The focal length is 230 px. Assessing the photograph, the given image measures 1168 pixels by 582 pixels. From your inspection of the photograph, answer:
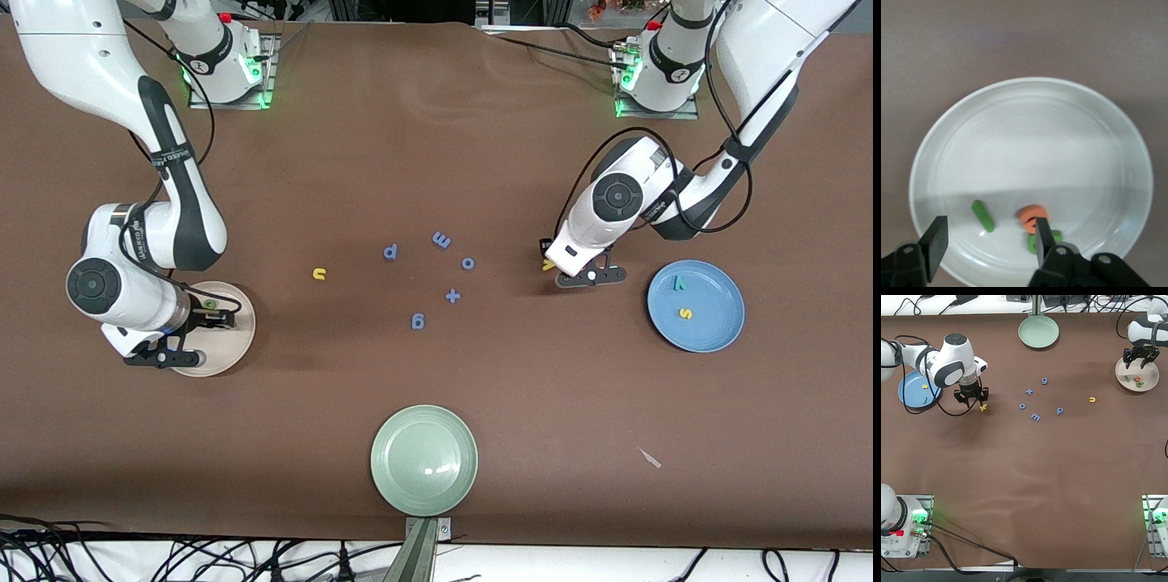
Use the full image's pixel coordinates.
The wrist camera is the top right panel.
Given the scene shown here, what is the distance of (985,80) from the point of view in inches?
7.44

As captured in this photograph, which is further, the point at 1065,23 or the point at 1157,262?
the point at 1157,262

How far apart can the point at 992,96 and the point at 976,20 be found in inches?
2.42

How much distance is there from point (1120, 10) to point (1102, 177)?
5.44 inches

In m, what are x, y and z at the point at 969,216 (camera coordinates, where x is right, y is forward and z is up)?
(-0.051, 0.211, -0.067)

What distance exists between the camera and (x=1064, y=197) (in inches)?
8.44

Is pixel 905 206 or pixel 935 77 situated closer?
pixel 935 77

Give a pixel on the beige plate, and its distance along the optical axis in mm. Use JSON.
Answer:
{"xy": [965, 149], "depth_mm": 194}

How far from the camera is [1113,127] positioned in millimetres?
190

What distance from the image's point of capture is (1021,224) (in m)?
0.217

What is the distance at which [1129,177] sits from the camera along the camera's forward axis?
203 mm

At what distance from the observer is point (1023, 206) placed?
214 mm

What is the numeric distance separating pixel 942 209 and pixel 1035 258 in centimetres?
10.1

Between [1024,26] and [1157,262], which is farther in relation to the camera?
[1157,262]

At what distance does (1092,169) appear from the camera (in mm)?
210

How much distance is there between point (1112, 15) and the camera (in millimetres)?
186

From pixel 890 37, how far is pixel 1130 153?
215mm

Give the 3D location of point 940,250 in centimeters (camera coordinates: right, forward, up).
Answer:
(-5.0, 13.5, -6.4)
